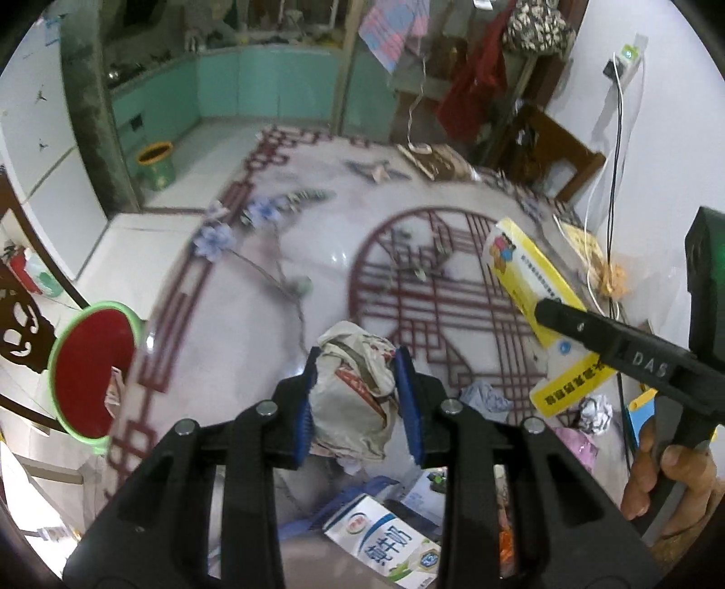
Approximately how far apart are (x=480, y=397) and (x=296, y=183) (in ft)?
1.38

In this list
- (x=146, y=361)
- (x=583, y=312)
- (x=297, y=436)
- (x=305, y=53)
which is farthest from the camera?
(x=305, y=53)

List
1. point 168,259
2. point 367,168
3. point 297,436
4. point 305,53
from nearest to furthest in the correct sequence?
1. point 297,436
2. point 367,168
3. point 168,259
4. point 305,53

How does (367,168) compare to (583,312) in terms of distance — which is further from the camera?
(367,168)

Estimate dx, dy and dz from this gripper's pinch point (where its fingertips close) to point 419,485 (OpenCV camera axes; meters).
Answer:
(0.050, 0.135, 0.057)

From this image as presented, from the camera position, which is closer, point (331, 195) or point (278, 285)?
point (278, 285)

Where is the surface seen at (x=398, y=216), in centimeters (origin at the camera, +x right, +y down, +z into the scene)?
(6.0, -10.9, 44.1)

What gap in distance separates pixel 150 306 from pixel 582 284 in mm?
1522

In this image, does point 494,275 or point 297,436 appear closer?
point 297,436

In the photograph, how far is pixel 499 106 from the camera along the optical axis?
0.87 metres

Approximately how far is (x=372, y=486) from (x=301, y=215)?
1.191 ft

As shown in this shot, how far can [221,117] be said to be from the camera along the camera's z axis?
210.6 cm

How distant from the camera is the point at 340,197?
444mm

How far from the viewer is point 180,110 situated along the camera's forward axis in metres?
1.66

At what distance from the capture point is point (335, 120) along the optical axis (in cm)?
97.7

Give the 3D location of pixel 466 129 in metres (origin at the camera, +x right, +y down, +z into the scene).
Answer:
(0.417, -0.612, 0.928)

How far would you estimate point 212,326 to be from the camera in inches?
10.92

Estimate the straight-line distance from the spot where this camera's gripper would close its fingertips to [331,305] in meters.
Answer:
0.20

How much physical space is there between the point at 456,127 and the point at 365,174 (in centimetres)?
68.4

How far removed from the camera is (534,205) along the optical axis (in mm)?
593

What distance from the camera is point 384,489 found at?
21.2 centimetres

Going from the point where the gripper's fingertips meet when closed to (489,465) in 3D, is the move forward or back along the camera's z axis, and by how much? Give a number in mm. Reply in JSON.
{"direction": "back", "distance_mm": 80}

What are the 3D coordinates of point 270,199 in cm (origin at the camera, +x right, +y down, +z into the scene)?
(-14.3, -13.4, 41.3)

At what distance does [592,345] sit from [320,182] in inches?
17.80

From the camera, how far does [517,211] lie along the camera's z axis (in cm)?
54.5

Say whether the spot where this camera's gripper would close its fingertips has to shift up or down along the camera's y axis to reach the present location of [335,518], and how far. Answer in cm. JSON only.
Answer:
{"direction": "down", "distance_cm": 15.9}

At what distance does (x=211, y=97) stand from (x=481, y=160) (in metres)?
2.44
